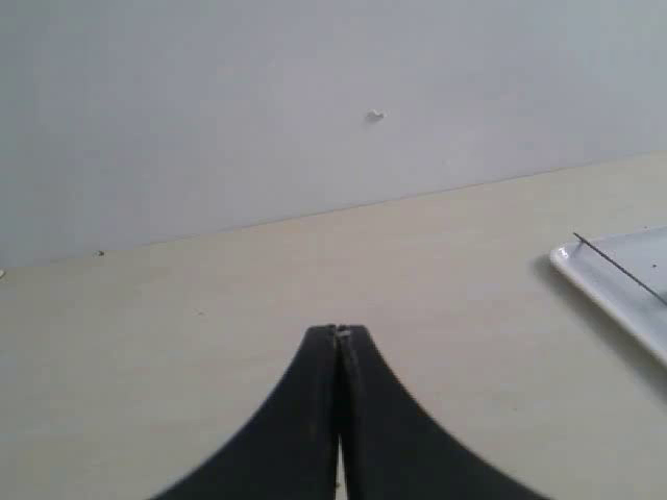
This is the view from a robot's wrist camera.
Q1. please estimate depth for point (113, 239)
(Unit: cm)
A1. 68.0 cm

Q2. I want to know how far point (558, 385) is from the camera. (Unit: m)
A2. 0.373 m

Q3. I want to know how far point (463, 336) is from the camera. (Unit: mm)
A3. 435 mm

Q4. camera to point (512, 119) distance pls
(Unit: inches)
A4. 27.1 in

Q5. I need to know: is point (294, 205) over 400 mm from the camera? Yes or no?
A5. Yes

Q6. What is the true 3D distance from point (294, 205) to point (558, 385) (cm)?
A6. 41.5 cm

